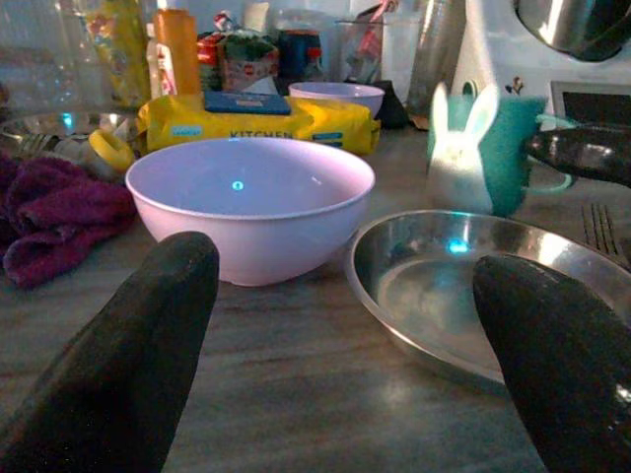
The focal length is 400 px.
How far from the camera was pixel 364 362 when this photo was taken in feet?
0.628

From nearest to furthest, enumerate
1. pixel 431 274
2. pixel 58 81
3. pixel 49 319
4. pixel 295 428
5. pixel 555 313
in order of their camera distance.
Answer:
pixel 555 313, pixel 295 428, pixel 49 319, pixel 431 274, pixel 58 81

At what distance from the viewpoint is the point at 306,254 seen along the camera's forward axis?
0.208 metres

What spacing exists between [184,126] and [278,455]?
0.315 meters

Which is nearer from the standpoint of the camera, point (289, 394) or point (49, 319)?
point (289, 394)

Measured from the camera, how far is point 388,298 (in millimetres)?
227

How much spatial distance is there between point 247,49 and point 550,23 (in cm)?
40.2

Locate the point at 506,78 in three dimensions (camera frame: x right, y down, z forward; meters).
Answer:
(0.237, -0.197, 0.500)

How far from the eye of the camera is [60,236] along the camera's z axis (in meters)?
0.246

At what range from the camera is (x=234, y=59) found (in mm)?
543

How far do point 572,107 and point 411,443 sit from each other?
500 mm

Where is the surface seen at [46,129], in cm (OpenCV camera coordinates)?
(-30.6, -12.0, 45.2)

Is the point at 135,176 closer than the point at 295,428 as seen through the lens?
No

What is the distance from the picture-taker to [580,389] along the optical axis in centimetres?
6.4

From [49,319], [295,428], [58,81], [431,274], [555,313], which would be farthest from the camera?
[58,81]

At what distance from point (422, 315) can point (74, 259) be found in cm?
21.0

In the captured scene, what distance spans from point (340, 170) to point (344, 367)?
13.5 cm

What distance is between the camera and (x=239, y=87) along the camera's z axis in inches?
22.11

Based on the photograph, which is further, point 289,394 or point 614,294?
point 614,294

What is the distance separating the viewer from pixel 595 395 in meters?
0.061

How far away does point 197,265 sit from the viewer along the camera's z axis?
0.087 m

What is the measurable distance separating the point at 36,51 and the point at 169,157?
51.0 centimetres

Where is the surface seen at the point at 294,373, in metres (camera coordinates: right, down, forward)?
(-0.011, 0.063, 0.183)
